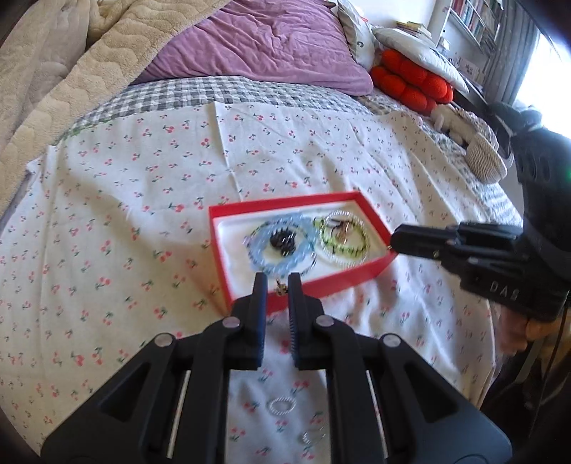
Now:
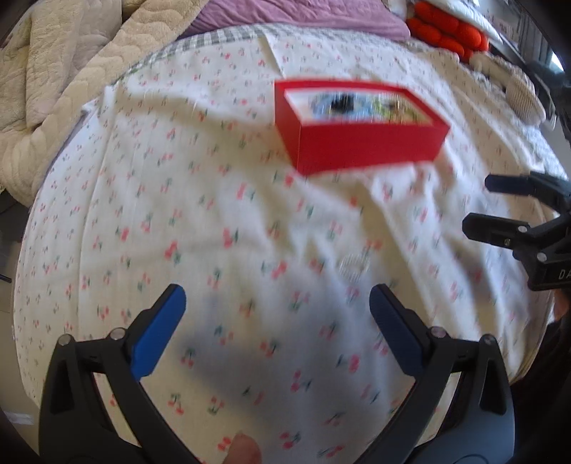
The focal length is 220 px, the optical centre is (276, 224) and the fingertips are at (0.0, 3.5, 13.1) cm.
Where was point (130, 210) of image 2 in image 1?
[78, 334]
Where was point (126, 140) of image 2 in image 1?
[65, 235]
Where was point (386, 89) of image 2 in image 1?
[336, 198]
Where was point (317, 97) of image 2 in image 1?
[255, 227]
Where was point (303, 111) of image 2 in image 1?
[236, 259]
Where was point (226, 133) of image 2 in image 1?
[159, 266]
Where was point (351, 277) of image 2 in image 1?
[280, 414]
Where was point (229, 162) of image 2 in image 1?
[164, 305]
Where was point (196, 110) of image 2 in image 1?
[129, 223]
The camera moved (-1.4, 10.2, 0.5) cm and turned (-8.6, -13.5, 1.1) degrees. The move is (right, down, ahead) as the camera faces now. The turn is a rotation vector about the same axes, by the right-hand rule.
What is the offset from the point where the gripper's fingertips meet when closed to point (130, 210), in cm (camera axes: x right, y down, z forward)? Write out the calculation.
In image 1: (78, 334)
Lens distortion: too large to triangulate
Depth ≈ 17.8 cm
Right of the camera ≈ -14.1 cm
Down from the camera ≈ -1.4 cm
Offset = (right, down, depth) - fingertips = (-14.1, -1.4, 17.8) - (0.0, 3.5, 13.1) = (-14.1, -4.9, 4.7) cm
Would the fingertips close on that exact spot? no
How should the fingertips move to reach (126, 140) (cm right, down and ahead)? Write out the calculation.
In image 1: (65, 235)
Lens distortion: too large to triangulate
Depth ≈ 22.9 cm
Right of the camera ≈ -20.1 cm
Down from the camera ≈ -11.4 cm
Offset = (right, down, depth) - fingertips = (-20.1, -11.4, 22.9) - (0.0, 3.5, 13.1) = (-20.1, -14.9, 9.8) cm
Would the fingertips close on that exact spot? no
